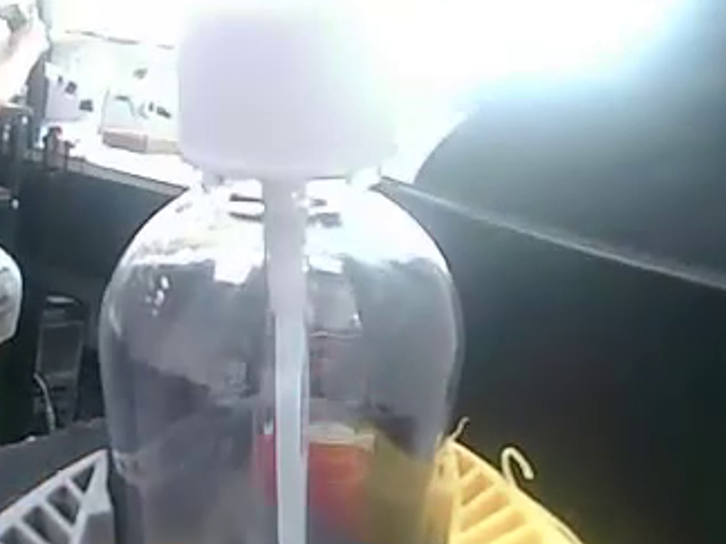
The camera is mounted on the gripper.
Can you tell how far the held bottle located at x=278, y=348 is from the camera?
10.2 cm
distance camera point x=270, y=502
10.4 cm
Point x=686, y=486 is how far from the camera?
60.1 cm
